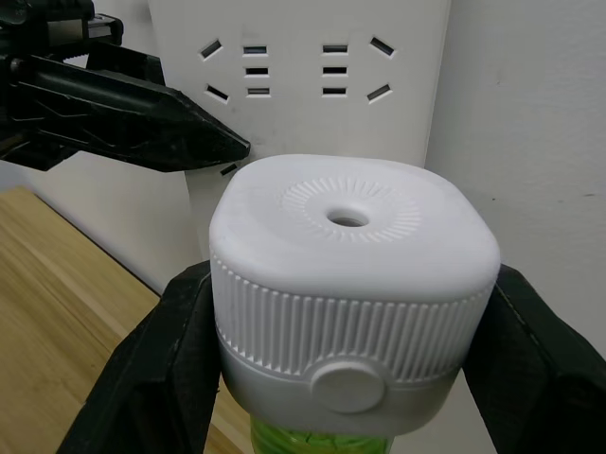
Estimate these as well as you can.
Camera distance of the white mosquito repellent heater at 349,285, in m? 0.059 meters
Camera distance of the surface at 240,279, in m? 0.063 meters
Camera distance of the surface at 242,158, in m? 0.132 meters
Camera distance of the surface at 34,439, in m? 0.275 meters
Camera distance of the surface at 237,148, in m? 0.129 meters
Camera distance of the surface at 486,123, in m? 0.134 meters
